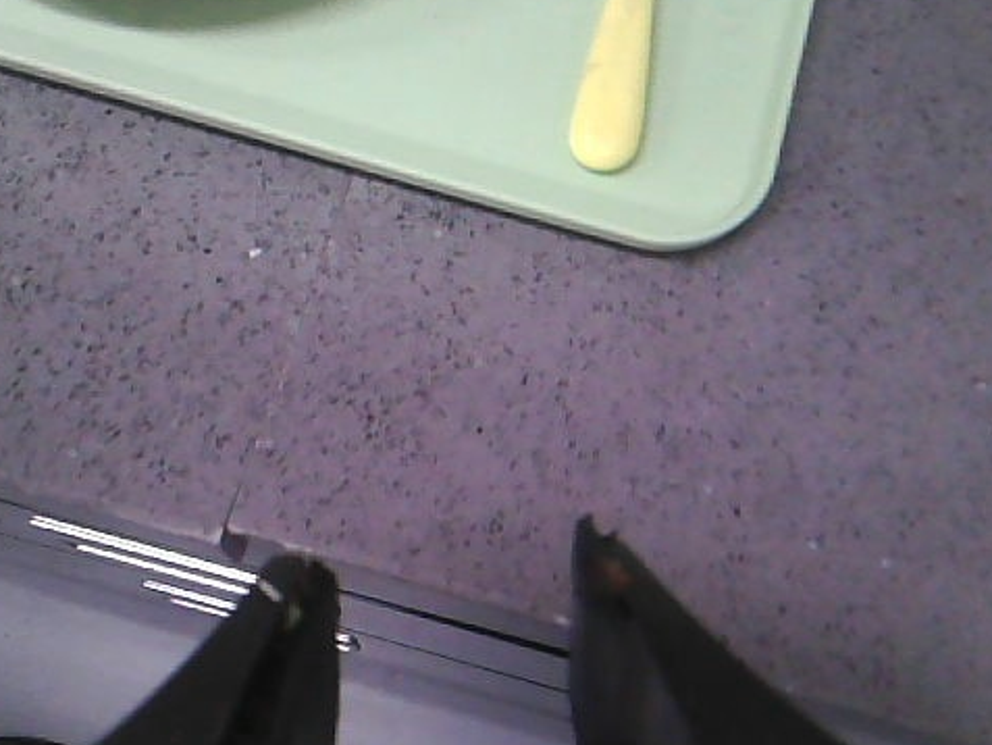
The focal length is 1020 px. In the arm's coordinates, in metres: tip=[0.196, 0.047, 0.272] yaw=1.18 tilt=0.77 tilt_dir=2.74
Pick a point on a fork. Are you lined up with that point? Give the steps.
Fork: at (610, 98)
Spot straight below the gripper: (453, 718)
Offset right in the picture ≈ 0.055 m
Offset up in the picture ≈ 0.182 m
Picture right, in the arm's axes = (cos(yaw), sin(yaw)) = (cos(1.18), sin(1.18)) = (0.381, 0.925)
Picture up, in the arm's axes = (-sin(yaw), cos(yaw)) = (-0.925, 0.381)
Move = offset right × picture right + offset up × picture up = 0.055 × (0.381, 0.925) + 0.182 × (-0.925, 0.381) = (-0.147, 0.120) m
New position = tip + move = (0.196, 0.047) + (-0.147, 0.120) = (0.049, 0.167) m
Distance to move = √((-0.147)² + 0.120²) = 0.190 m
Lined up (within 0.02 m)? 0.190 ≥ 0.02, so no
